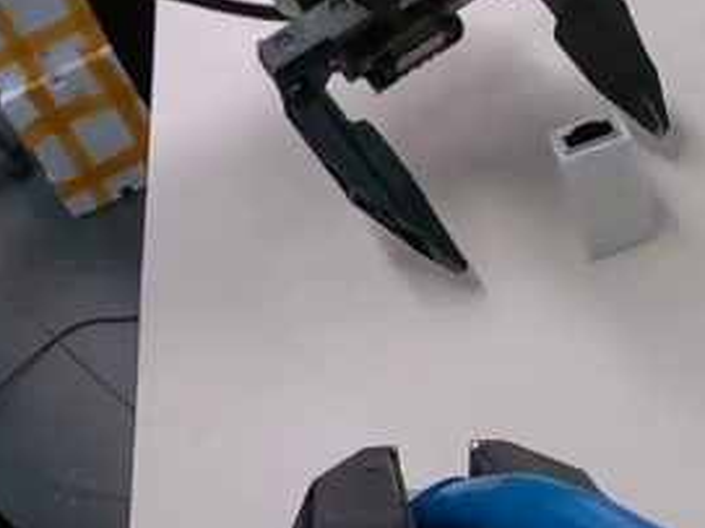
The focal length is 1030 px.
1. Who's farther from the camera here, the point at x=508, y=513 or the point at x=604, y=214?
point at x=604, y=214
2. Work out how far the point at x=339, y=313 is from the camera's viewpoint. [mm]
316
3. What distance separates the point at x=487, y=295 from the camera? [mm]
296
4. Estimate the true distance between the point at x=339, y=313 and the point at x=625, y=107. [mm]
109
